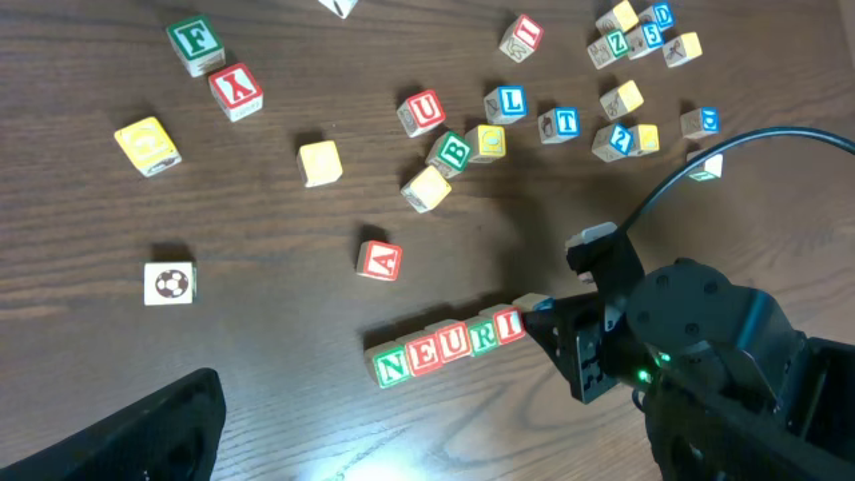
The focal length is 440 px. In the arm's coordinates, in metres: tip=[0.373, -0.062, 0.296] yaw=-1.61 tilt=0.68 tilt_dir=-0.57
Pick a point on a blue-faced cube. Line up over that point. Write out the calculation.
Blue-faced cube: at (559, 124)
Spot straight below the gripper: (293, 317)
Error right in the picture ~ 0.256 m
Error up in the picture ~ 0.202 m
Picture right, in the arm's axes = (cos(yaw), sin(yaw)) = (cos(-1.61), sin(-1.61)) = (-0.039, -0.999)
Picture up, in the arm's axes = (-sin(yaw), cos(yaw)) = (0.999, -0.039)
Move = error right * picture right + error up * picture up = 0.256 * (-0.039, -0.999) + 0.202 * (0.999, -0.039) = (0.192, -0.264) m
New position = tip + move = (0.373, -0.062) + (0.192, -0.264) = (0.565, -0.326) m
Distance to move = sqrt(0.192**2 + (-0.264)**2) = 0.326 m
Lined up to begin with (within 0.02 m)? 0.326 >= 0.02, so no
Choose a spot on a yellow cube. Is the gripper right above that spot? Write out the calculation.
Yellow cube: at (318, 162)
Spot straight below the gripper: (293, 317)
Error right in the picture ~ 0.011 m
Error up in the picture ~ 0.131 m
Picture right, in the arm's axes = (cos(yaw), sin(yaw)) = (cos(-1.61), sin(-1.61)) = (-0.039, -0.999)
Picture up, in the arm's axes = (-sin(yaw), cos(yaw)) = (0.999, -0.039)
Move = error right * picture right + error up * picture up = 0.011 * (-0.039, -0.999) + 0.131 * (0.999, -0.039) = (0.130, -0.016) m
New position = tip + move = (0.373, -0.062) + (0.130, -0.016) = (0.503, -0.078) m
Distance to move = sqrt(0.130**2 + (-0.016)**2) = 0.131 m
Lined up (within 0.02 m)? 0.131 >= 0.02, so no
